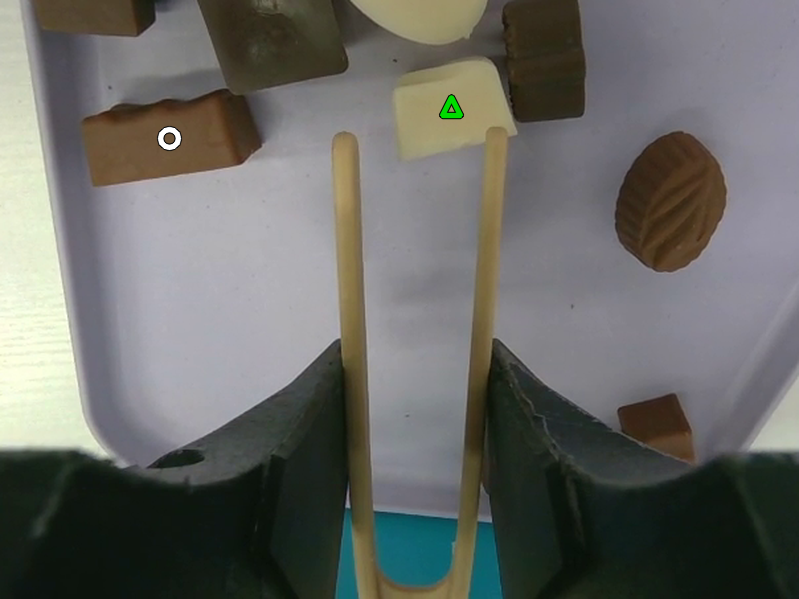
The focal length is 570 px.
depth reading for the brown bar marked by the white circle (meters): 0.128
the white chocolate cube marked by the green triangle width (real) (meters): 0.024
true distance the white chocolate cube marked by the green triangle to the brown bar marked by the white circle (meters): 0.063
